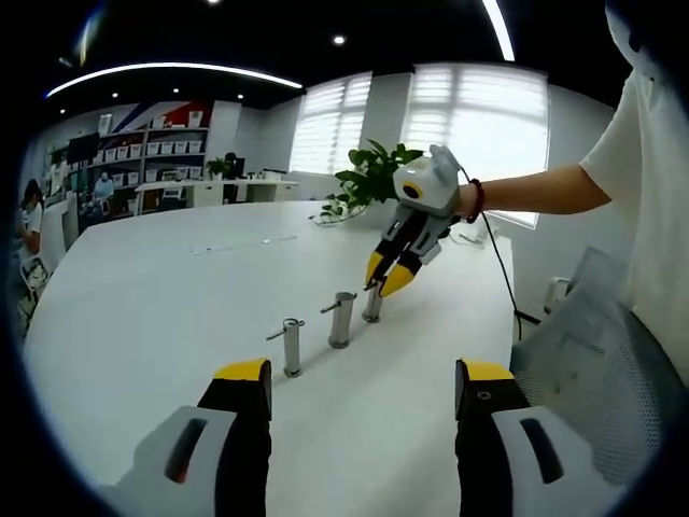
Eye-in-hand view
Does the spot at 329,337 lie beyond 40 cm of the camera? (yes/no)
=> no
Estimate depth: the spot at 297,203.
=> approx. 121 cm
Estimate depth: the spot at 211,180.
=> approx. 262 cm
